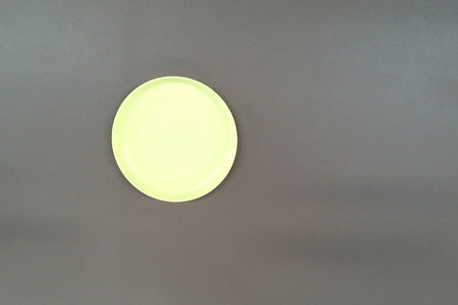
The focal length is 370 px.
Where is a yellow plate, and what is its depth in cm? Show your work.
Pixel: (173, 135)
Edges: (112, 139), (237, 139)
Size in the image = 237 - 112 = 125 px
Physical size ≈ 18.5 cm
Distance from the camera = focal length · physical size / size in the image = 370 · 18.5 / 125 = 54.8 cm
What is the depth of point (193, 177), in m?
0.573
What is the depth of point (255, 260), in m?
0.613
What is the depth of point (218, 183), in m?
0.572
